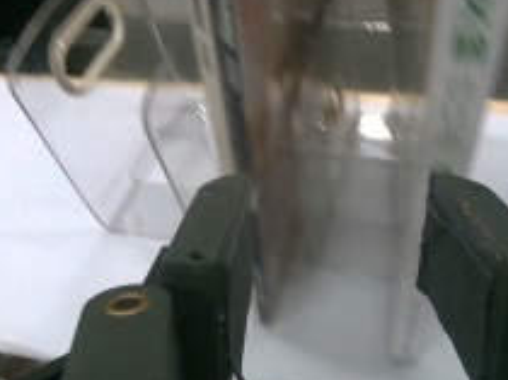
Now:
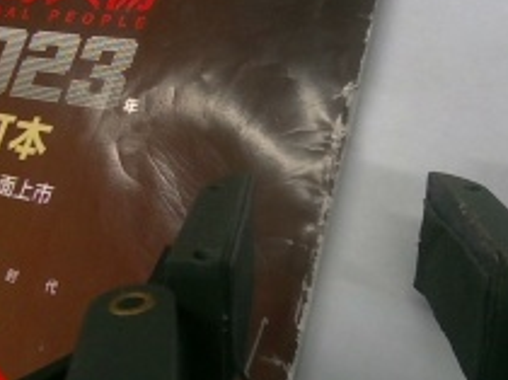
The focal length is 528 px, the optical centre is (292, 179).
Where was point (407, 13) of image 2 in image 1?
out of view
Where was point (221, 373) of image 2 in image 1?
on the gripper
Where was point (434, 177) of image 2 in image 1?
on the gripper
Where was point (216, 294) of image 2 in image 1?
on the gripper
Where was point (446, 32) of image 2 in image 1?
out of view
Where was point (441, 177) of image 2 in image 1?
on the gripper
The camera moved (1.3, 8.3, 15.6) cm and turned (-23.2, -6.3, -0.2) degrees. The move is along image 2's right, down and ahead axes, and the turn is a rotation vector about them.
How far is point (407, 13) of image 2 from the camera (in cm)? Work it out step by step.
Same point in image 1: out of view, so can't triangulate
Depth ≈ 13.5 cm
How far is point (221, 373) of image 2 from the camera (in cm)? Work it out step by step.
Same point in image 1: it moves with the camera, so can't triangulate
Depth ≈ 7.2 cm
